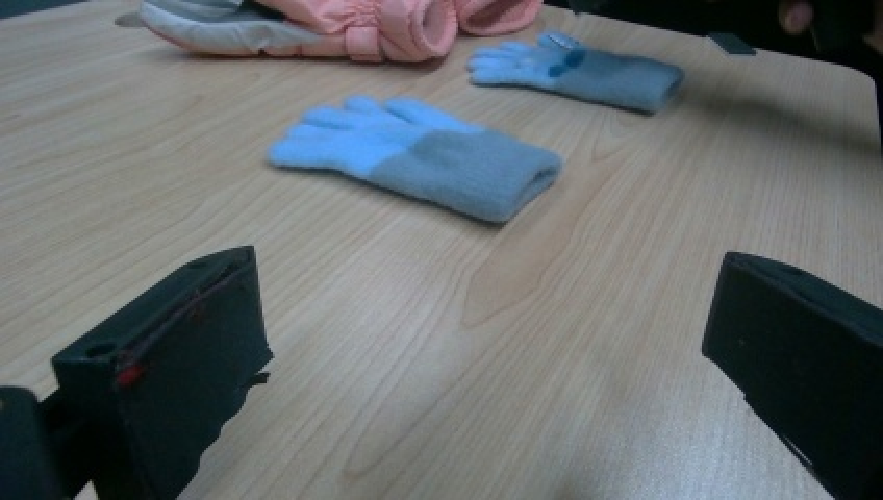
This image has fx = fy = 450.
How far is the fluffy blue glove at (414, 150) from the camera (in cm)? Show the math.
Real size ≈ 12.8 cm
Endpoints: (303, 121), (546, 185)
Apparent size = √((546 − 303)² + (185 − 121)²) = 251 px
Depth = focal length × real size / apparent size = 450 × 12.8 / 251 = 22.9 cm
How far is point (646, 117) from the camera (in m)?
0.270
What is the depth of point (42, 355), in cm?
14.0
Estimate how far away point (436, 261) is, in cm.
17.6
